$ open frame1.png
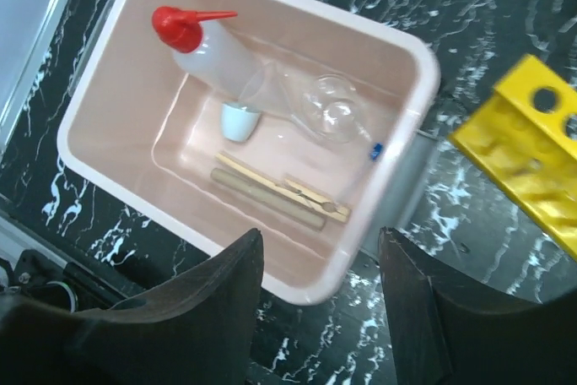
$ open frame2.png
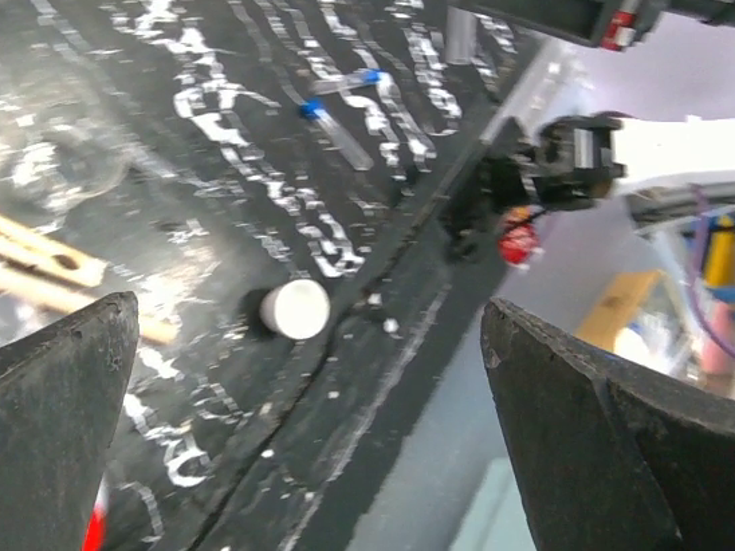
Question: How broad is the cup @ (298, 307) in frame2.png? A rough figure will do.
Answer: 5 cm

